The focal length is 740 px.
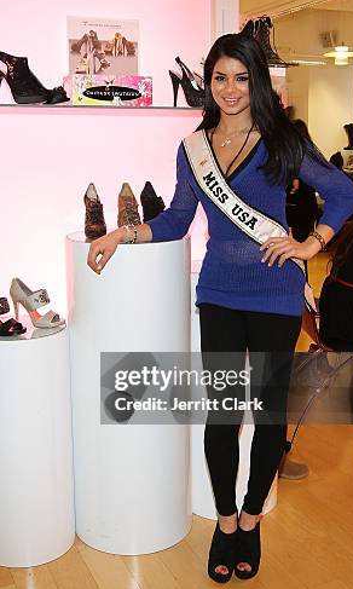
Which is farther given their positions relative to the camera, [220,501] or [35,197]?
[35,197]

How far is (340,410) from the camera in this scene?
13.0 ft

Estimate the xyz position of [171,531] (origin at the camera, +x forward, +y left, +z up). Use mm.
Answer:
(2688, 19, -843)

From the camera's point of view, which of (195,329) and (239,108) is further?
(195,329)

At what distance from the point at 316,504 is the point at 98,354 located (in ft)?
3.65

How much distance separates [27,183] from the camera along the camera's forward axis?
2.93 m

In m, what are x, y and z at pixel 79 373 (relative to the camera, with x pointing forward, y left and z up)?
(2.61, 0.34, -0.27)

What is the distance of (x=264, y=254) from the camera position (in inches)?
89.1

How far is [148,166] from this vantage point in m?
3.12

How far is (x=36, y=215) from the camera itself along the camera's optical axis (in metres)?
2.96

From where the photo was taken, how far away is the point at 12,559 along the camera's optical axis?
258 cm

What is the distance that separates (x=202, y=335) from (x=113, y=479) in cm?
62

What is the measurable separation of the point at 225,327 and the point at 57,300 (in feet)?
3.14

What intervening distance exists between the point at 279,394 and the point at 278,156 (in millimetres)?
755

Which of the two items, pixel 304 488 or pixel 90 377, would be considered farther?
pixel 304 488

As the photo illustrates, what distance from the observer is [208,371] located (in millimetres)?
2453

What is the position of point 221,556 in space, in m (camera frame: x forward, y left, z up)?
(2.47, -0.15, -0.86)

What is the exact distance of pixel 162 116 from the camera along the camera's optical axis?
3077 mm

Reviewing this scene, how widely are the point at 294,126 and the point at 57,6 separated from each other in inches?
45.4

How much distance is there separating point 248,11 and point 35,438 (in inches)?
377

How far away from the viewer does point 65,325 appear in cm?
262
